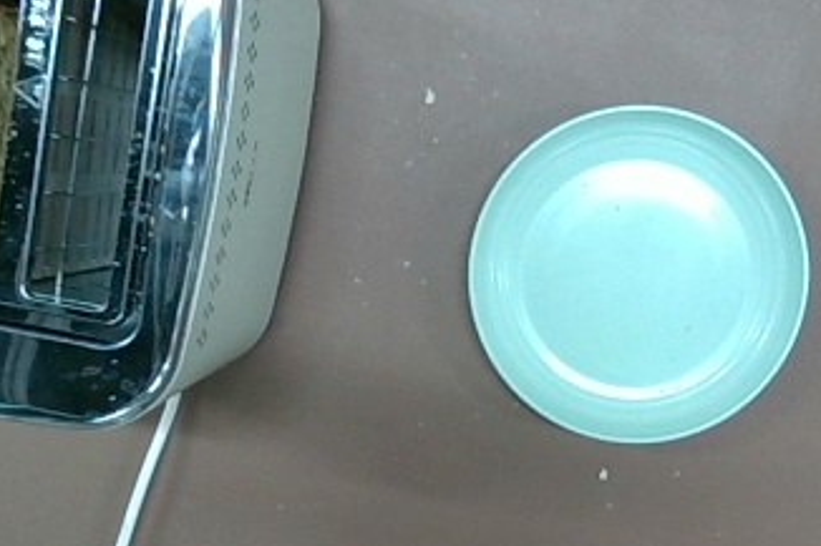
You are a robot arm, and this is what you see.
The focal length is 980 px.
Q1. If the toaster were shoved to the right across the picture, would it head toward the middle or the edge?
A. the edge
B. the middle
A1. B

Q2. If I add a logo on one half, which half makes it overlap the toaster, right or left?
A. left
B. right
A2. A

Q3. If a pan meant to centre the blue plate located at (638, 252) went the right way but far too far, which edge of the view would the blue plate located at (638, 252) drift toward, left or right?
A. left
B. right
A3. A

